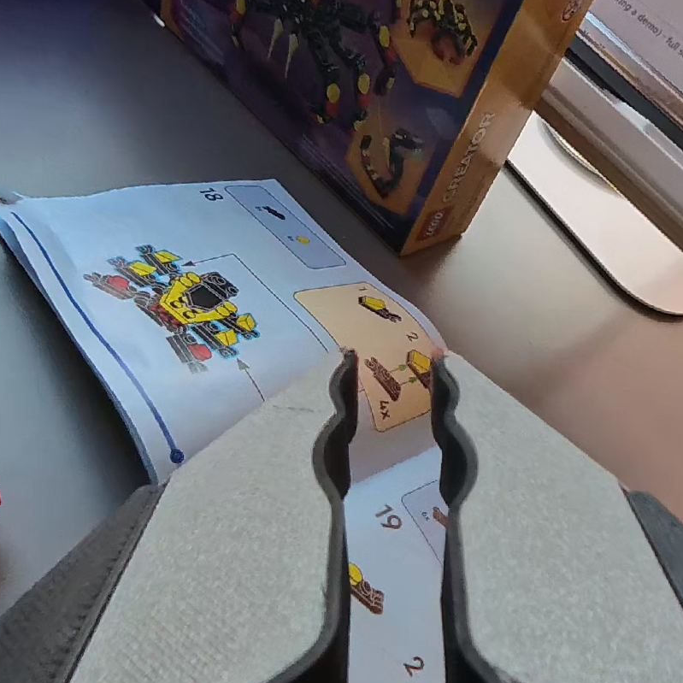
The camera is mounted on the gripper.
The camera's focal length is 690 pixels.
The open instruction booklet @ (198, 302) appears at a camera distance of 8 in.
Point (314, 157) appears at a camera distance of 11 in.
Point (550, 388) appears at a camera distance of 10 in.
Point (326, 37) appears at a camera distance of 10 in.
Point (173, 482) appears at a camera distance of 4 in.
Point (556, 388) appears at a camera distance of 10 in.
